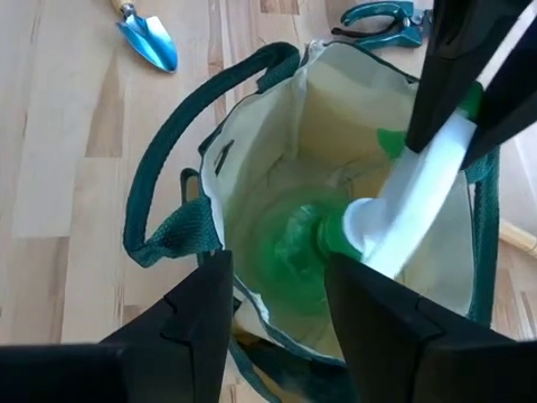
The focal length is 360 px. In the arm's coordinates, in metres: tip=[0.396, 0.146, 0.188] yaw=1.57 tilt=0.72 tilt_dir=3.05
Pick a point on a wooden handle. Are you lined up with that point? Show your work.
Wooden handle: pixel (516, 236)
Where the gripper would land if lowered vertically: (241, 310)
Offset right in the picture ≈ 0.257 m
Offset up in the picture ≈ 0.068 m
Picture right, in the arm's axes = (cos(yaw), sin(yaw)) = (cos(1.57), sin(1.57)) = (0.001, 1.000)
Picture up, in the arm's axes = (-sin(yaw), cos(yaw)) = (-1.000, 0.001)
Move = offset right × picture right + offset up × picture up = 0.257 × (0.001, 1.000) + 0.068 × (-1.000, 0.001) = (-0.068, 0.257) m
Target = tip + move = (0.396, 0.146) + (-0.068, 0.257) = (0.328, 0.403) m
Distance to move = √((-0.068)² + 0.257²) = 0.266 m
Lined up (within 0.02 m)? 0.266 ≥ 0.02, so no
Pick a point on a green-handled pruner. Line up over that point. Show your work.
Green-handled pruner: pixel (406, 31)
Where the gripper would land if lowered vertically: (241, 310)
Offset right in the picture ≈ 0.180 m
Offset up in the picture ≈ 0.299 m
Picture right, in the arm's axes = (cos(yaw), sin(yaw)) = (cos(1.57), sin(1.57)) = (0.001, 1.000)
Picture up, in the arm's axes = (-sin(yaw), cos(yaw)) = (-1.000, 0.001)
Move = offset right × picture right + offset up × picture up = 0.180 × (0.001, 1.000) + 0.299 × (-1.000, 0.001) = (-0.299, 0.180) m
Target = tip + move = (0.396, 0.146) + (-0.299, 0.180) = (0.097, 0.326) m
Distance to move = √((-0.299)² + 0.180²) = 0.349 m
Lined up to begin with (within 0.02 m)? 0.349 ≥ 0.02, so no
